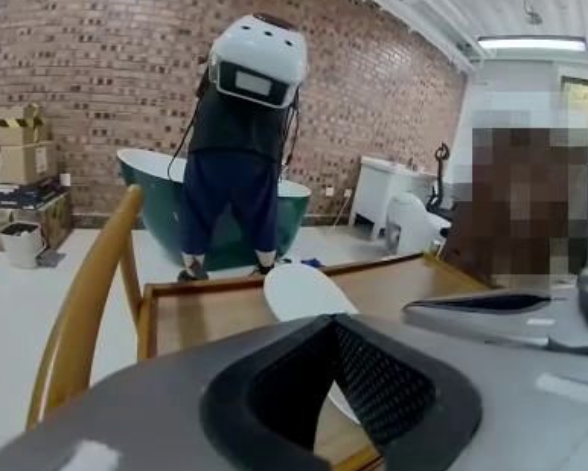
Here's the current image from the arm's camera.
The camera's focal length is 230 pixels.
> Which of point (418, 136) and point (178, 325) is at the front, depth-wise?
Point (178, 325).
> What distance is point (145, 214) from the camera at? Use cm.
About 122 cm.
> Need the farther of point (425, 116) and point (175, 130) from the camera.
Point (425, 116).
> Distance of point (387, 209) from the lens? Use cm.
About 196 cm.
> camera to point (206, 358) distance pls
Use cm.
About 8 cm.
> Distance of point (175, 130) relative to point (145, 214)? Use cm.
About 74 cm.
